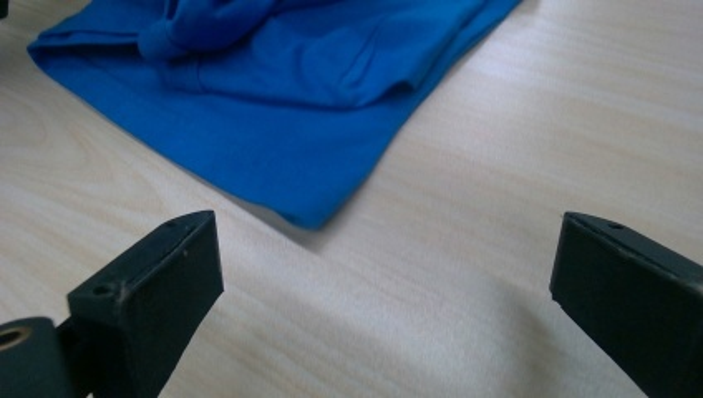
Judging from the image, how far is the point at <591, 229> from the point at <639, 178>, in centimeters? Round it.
8 cm

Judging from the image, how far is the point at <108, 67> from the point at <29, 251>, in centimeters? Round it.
10 cm

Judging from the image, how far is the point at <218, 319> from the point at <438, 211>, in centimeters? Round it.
8 cm

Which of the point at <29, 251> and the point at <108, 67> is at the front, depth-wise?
the point at <29, 251>

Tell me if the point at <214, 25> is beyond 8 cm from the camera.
yes

